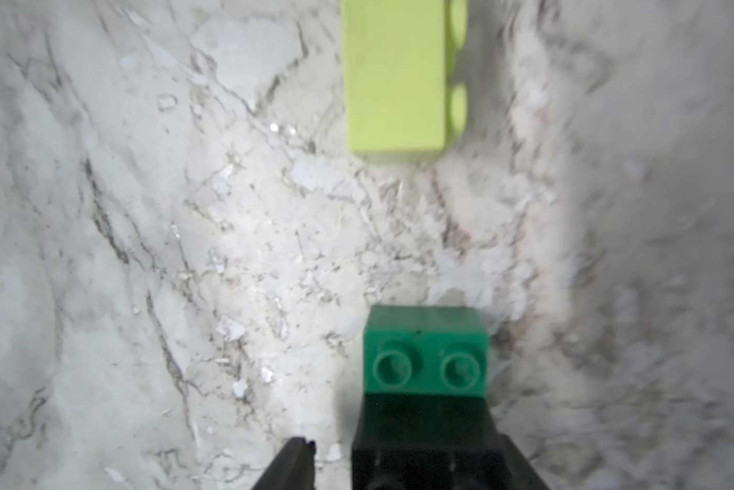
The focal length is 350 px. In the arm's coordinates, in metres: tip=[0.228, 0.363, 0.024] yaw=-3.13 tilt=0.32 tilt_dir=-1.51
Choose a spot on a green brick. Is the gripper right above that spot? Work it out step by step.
Green brick: at (426, 360)
Spot straight below the gripper: (391, 421)
Offset right in the picture ≈ 0.009 m
Offset up in the picture ≈ 0.027 m
Picture right, in the arm's axes = (cos(yaw), sin(yaw)) = (cos(-3.13), sin(-3.13)) = (-1.000, -0.012)
Picture up, in the arm's axes = (-sin(yaw), cos(yaw)) = (0.012, -1.000)
Move = offset right × picture right + offset up × picture up = 0.009 × (-1.000, -0.012) + 0.027 × (0.012, -1.000) = (-0.009, -0.027) m
Goal = tip + move = (0.228, 0.363) + (-0.009, -0.027) = (0.219, 0.336) m
Length of the move = √((-0.009)² + (-0.027)²) = 0.028 m
Lined up (within 0.02 m)? 0.028 ≥ 0.02, so no
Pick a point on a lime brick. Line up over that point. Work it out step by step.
Lime brick: at (395, 50)
Spot straight below the gripper: (391, 421)
Offset right in the picture ≈ 0.000 m
Offset up in the picture ≈ 0.090 m
Picture right, in the arm's axes = (cos(yaw), sin(yaw)) = (cos(-3.13), sin(-3.13)) = (-1.000, -0.012)
Picture up, in the arm's axes = (-sin(yaw), cos(yaw)) = (0.012, -1.000)
Move = offset right × picture right + offset up × picture up = 0.000 × (-1.000, -0.012) + 0.090 × (0.012, -1.000) = (0.001, -0.090) m
Goal = tip + move = (0.228, 0.363) + (0.001, -0.090) = (0.229, 0.273) m
Length of the move = √(0.001² + (-0.090)²) = 0.090 m
Already lined up (within 0.02 m)? 0.090 ≥ 0.02, so no
